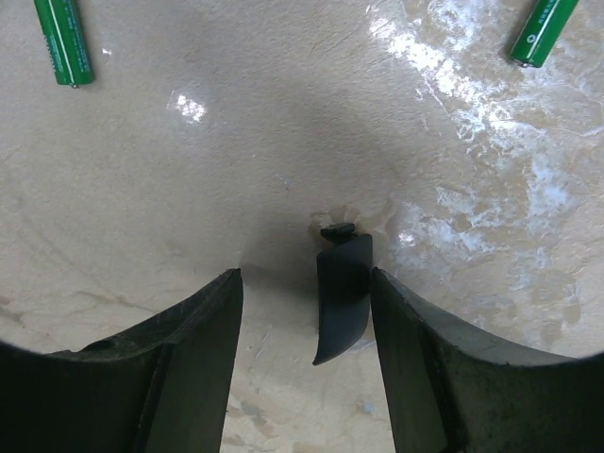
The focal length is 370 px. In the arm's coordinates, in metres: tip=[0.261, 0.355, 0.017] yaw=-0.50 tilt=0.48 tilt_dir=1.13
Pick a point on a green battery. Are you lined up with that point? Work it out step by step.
Green battery: pixel (59, 21)
Spot straight below the gripper: (306, 270)
Gap right in the picture ≈ -0.071 m
Gap up in the picture ≈ 0.090 m
Picture right, in the arm's axes = (cos(yaw), sin(yaw)) = (cos(-0.50), sin(-0.50)) = (0.878, -0.479)
Picture up, in the arm's axes = (-sin(yaw), cos(yaw)) = (0.479, 0.878)
Move = gap right * picture right + gap up * picture up = -0.071 * (0.878, -0.479) + 0.090 * (0.479, 0.878) = (-0.019, 0.113) m
Target = tip + move = (0.261, 0.355) + (-0.019, 0.113) = (0.242, 0.468) m
Distance to move = sqrt((-0.019)^2 + 0.113^2) = 0.115 m
Lined up (within 0.02 m)? 0.115 >= 0.02, so no
